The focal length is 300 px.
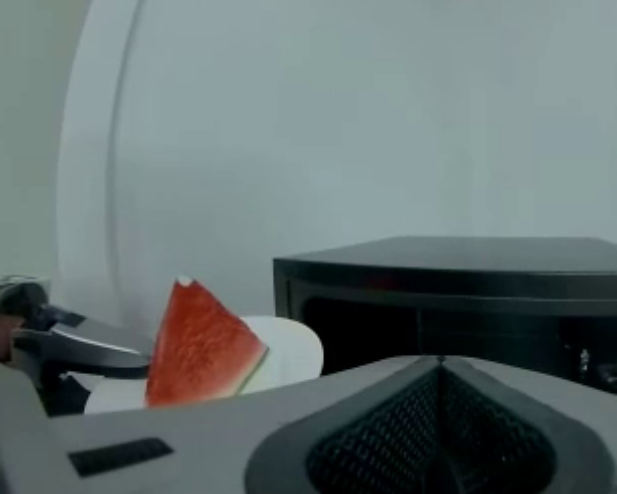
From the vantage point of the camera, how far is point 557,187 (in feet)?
1.760

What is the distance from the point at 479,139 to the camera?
71.4 centimetres

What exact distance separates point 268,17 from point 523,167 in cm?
75.1

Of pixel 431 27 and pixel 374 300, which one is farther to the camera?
pixel 431 27

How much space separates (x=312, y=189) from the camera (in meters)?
0.749

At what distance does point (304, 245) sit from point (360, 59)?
53.2 cm

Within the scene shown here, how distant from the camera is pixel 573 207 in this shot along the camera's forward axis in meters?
0.510

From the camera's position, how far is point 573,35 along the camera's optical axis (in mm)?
412

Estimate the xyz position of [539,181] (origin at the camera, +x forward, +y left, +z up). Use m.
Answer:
(0.577, -0.549, 0.157)

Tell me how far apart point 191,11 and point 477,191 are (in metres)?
0.853

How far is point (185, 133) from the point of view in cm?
63.7

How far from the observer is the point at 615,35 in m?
0.325

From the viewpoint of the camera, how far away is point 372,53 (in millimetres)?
772

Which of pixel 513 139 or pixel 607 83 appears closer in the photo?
pixel 607 83

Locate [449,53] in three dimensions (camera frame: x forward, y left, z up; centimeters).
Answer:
(74.6, -38.3, 60.0)

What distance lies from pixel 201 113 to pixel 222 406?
0.675 metres

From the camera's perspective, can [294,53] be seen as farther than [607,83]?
Yes

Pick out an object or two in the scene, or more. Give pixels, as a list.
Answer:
- wedge (201,346)
- fridge (479,290)
